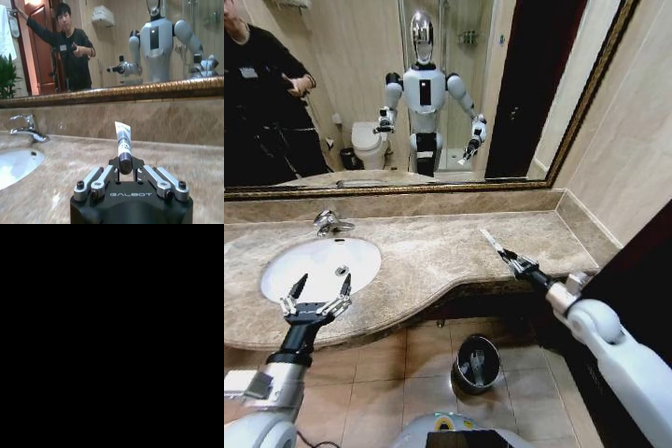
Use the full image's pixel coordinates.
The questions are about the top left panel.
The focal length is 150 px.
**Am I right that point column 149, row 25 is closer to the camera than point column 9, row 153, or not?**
No

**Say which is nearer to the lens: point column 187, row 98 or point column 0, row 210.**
Point column 0, row 210

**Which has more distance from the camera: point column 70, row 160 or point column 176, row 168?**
Point column 70, row 160

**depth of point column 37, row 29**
181.6 centimeters

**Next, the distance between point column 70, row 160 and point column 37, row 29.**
166.4 centimeters

